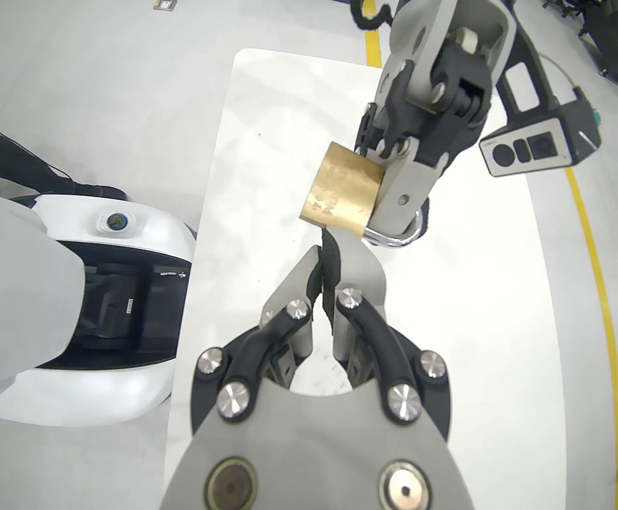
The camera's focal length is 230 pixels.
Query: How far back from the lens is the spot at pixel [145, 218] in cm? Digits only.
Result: 64.0
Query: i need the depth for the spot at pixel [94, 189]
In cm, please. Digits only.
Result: 91.7
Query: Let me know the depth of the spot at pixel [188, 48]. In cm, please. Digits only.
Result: 127.6
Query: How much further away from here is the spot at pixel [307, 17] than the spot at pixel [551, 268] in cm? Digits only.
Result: 26.5
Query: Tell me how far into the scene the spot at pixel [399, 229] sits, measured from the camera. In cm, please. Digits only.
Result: 12.6
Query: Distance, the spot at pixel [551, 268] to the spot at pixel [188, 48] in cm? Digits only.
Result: 249.7
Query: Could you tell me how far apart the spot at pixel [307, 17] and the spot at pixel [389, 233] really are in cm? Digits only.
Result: 210.0
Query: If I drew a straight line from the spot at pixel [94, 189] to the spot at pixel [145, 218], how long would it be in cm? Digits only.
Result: 57.0
